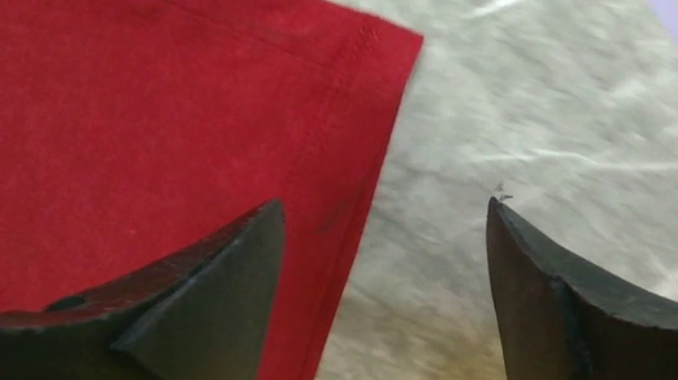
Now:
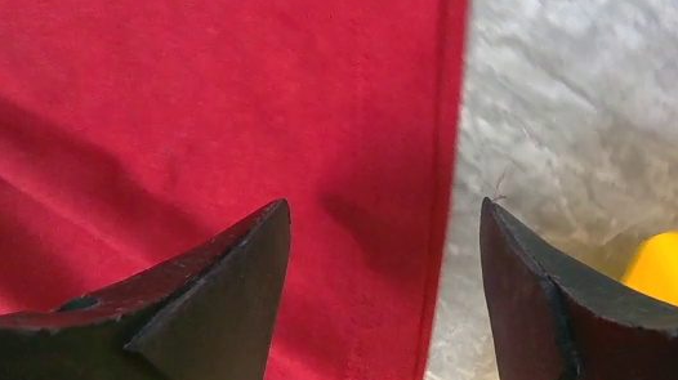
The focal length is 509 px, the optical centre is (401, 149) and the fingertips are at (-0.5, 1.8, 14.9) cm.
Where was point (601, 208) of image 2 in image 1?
[376, 379]
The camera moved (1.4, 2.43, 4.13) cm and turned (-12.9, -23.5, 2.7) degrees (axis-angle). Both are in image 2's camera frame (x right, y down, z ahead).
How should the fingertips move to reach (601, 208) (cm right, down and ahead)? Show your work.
Same point in image 1: (376, 379)
Lens distortion: small
With the camera's turn undone = (376, 379) rotated by (12.9, 23.5, -2.7) degrees = (596, 257)
Parallax in y = 257 - 208 = 49 px
Pixels from centre = 257 - 149 = 108 px
Depth = (focal length * move down - pixels from centre * move ahead) / parallax = (509 * 2.43 - 108 * 4.13) / 49 = (1236.87 - 446.04) / 49 = 790.83 / 49 = 16.1 cm
Right of the camera = (x - centre x) * depth / focal length = (601 - 401) * 16.1 / 509 = 6.3 cm
Down from the camera = (y - centre y) * depth / focal length = (208 - 149) * 16.1 / 509 = 1.9 cm
From the fingertips = (right, down, depth) - fingertips = (6.3, 1.9, 16.1) - (-0.5, 1.8, 14.9) = (6.8, 0.1, 1.2) cm
Between the fingers? no
